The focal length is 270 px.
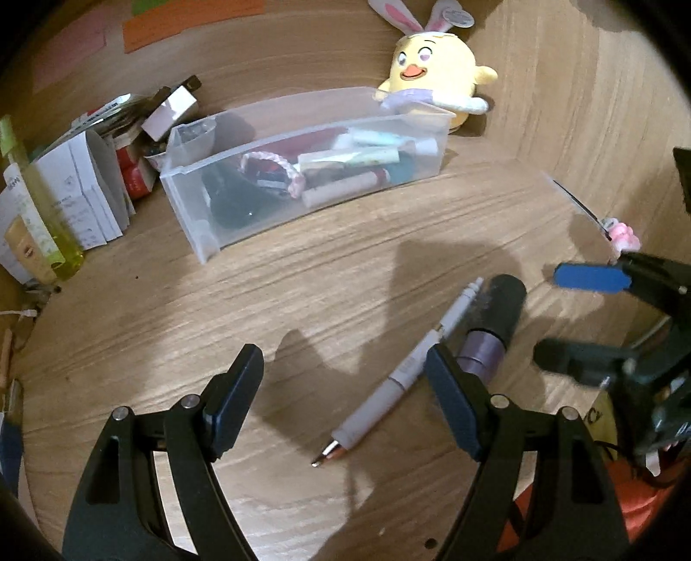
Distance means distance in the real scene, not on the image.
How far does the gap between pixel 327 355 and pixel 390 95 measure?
0.995 feet

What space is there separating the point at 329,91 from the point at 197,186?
0.233m

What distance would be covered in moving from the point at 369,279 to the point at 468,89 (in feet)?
1.100

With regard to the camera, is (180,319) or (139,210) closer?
(180,319)

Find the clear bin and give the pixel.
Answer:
(194, 225)

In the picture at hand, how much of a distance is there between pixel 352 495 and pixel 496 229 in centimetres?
22.2

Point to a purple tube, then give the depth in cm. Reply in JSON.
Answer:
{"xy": [492, 319], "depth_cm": 11.8}

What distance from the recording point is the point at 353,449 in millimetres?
104

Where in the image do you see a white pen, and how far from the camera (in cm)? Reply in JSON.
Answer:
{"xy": [406, 375], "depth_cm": 11.6}

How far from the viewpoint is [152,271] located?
0.591 ft

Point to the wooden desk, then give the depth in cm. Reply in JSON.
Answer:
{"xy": [215, 302], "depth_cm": 16.0}

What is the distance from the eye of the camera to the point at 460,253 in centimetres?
18.5

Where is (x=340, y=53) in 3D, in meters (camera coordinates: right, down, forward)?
(-0.007, -0.368, 0.313)

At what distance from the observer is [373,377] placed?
128 mm

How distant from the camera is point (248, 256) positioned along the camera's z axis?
0.186m

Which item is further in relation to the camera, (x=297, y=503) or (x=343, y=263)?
(x=343, y=263)

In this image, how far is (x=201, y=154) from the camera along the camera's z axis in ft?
0.829

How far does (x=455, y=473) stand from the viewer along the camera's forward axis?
9.2 centimetres

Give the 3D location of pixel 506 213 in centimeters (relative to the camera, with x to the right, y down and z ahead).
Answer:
(15.8, -6.5, 22.0)

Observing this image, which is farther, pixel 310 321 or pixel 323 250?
pixel 323 250

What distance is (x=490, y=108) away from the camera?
32.5 cm
